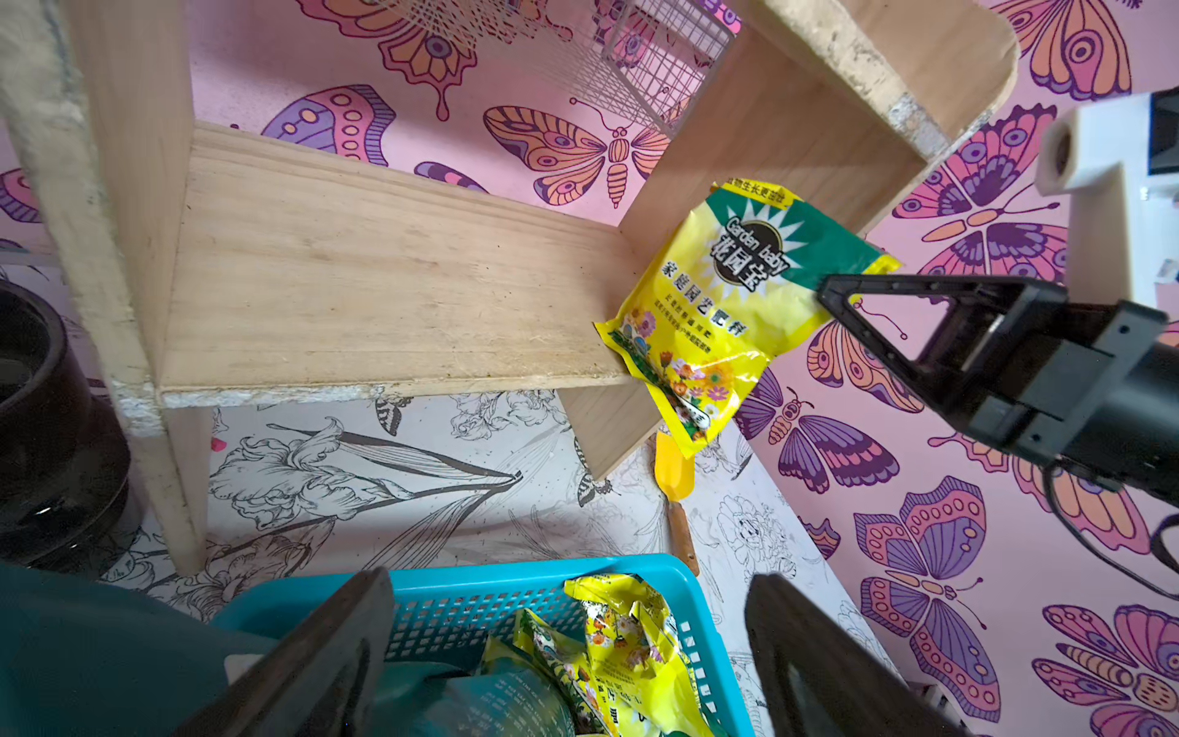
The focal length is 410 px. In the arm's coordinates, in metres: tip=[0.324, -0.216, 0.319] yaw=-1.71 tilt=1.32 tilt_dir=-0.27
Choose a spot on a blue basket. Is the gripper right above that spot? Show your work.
Blue basket: at (452, 605)
Spot straight below the gripper: (451, 685)
Gap right in the image ≈ 0.022 m
Gap up in the image ≈ 0.065 m
Image right, in the arm's axes = (cos(yaw), sin(yaw)) = (cos(-1.71), sin(-1.71)) = (-0.139, -0.990)
Image up, in the arm's axes = (-sin(yaw), cos(yaw)) = (0.990, -0.139)
Move = gap right × image right + gap up × image up = 0.022 × (-0.139, -0.990) + 0.065 × (0.990, -0.139) = (0.061, -0.031) m
New position = tip + move = (0.324, -0.216) + (0.061, -0.031) = (0.385, -0.247) m
Distance to move = √(0.061² + (-0.031)²) = 0.068 m
Lined up (within 0.02 m)? 0.068 ≥ 0.02, so no
